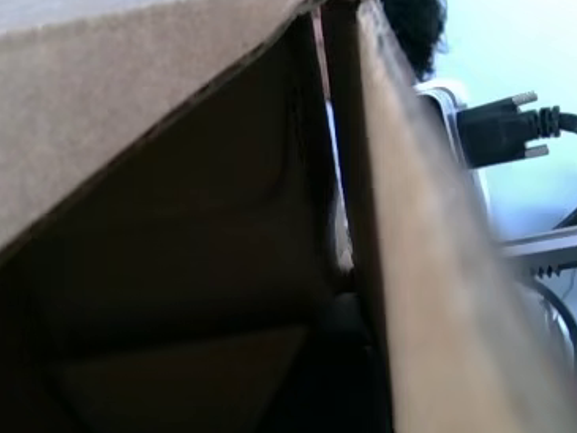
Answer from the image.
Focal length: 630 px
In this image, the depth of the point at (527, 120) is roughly 8.0 inches.
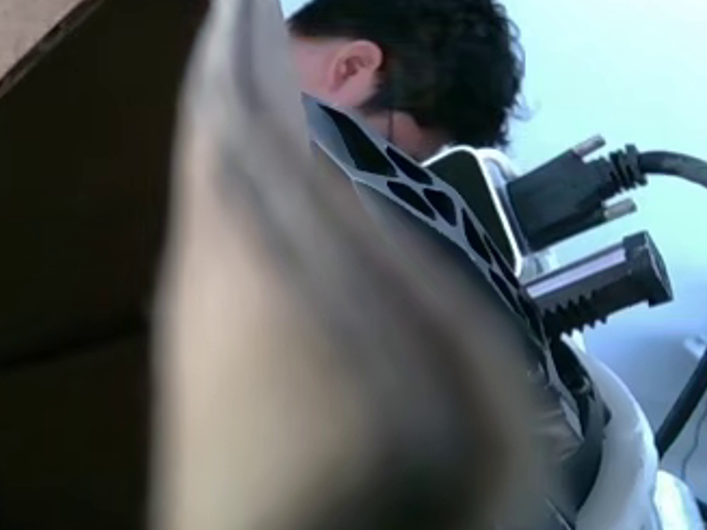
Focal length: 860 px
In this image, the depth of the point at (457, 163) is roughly 9.3 inches.
